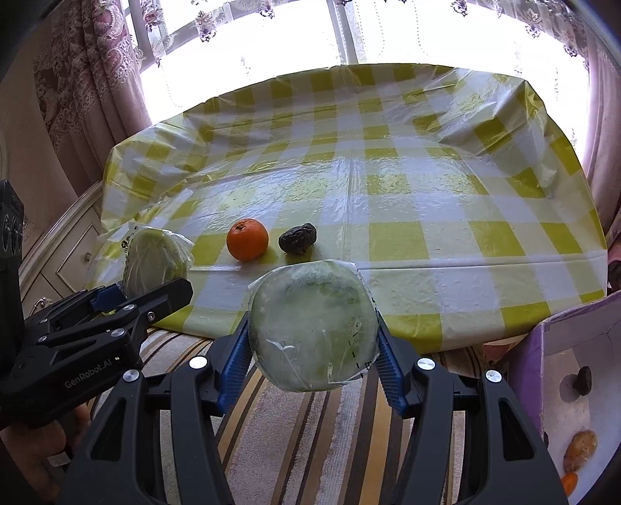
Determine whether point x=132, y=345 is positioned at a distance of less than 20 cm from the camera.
yes
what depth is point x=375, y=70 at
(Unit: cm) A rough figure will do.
Close to 47 cm.
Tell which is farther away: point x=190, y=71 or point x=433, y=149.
Farther: point x=190, y=71
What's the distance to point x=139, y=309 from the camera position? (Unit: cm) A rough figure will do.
Somewhere near 10 cm.
